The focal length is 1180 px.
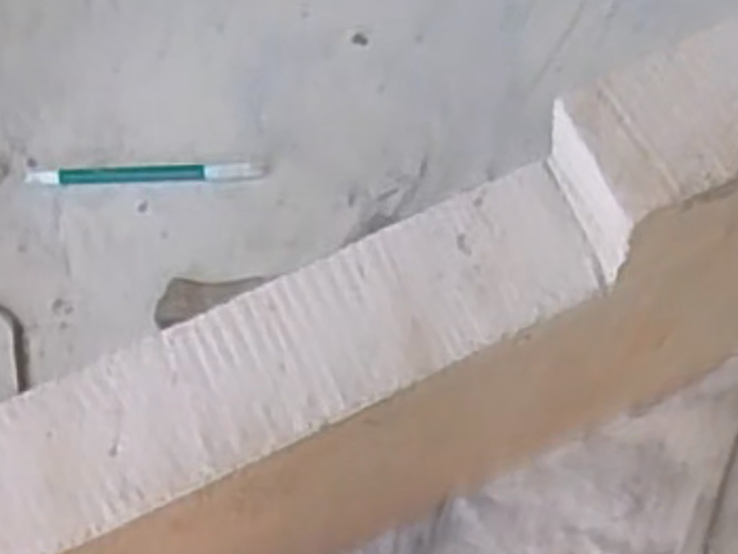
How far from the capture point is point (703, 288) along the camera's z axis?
54.9 centimetres

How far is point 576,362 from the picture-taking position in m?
0.556

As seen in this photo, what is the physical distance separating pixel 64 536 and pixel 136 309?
245mm

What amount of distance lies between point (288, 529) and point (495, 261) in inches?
6.54

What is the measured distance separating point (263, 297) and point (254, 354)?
2.7 centimetres

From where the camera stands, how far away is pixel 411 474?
0.588 m

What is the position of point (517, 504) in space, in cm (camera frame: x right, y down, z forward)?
(8.0, 12.1, 62.2)

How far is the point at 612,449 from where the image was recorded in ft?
2.066

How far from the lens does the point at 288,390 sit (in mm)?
505

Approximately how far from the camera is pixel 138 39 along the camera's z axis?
0.827m

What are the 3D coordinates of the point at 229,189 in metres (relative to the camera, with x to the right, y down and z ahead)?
(-0.085, -0.055, 0.754)

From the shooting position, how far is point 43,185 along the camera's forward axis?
30.36 inches

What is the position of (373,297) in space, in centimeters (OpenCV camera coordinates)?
(0.3, 0.9, 51.9)

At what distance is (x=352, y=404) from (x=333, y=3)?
0.407m

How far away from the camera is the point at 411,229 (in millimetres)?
531

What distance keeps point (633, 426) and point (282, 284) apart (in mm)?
224

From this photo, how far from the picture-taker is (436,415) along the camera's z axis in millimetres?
534

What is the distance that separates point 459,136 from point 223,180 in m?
0.152
